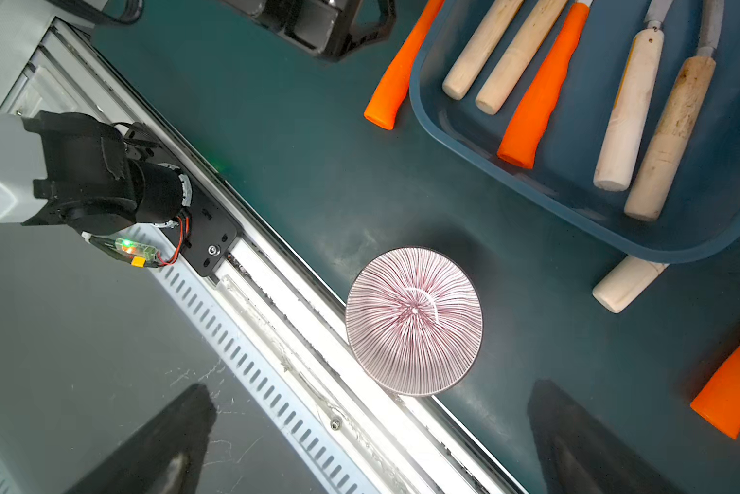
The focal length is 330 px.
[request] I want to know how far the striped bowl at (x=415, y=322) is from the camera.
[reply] Maybe 30.5 cm.
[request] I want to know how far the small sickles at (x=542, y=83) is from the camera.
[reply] Maybe 28.7 cm.
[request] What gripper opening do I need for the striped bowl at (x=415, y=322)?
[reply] 11.3 cm wide.
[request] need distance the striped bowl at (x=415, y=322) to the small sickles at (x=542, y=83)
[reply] Roughly 22.8 cm.
